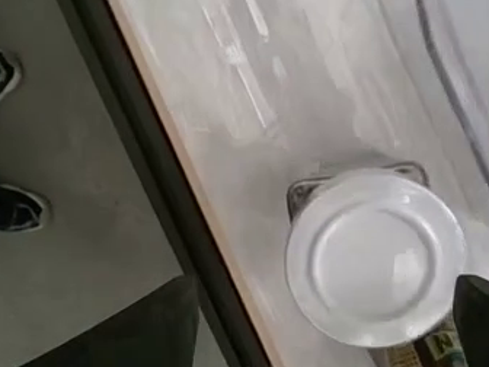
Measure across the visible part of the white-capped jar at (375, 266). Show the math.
True size ≈ 5.5 cm
Opposite edges: (375, 168), (375, 347)
Size in the image = 347 - 168 = 179 px
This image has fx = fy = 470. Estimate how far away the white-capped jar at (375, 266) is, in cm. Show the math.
Distance = focal length × true size / size in the image = 470 × 5.5 / 179 = 14.4 cm
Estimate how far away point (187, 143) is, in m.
0.235
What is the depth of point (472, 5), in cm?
21.6
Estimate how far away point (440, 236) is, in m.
0.137
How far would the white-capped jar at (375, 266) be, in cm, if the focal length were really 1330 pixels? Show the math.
Distance = focal length × true size / size in the image = 1330 × 5.5 / 179 = 40.9 cm
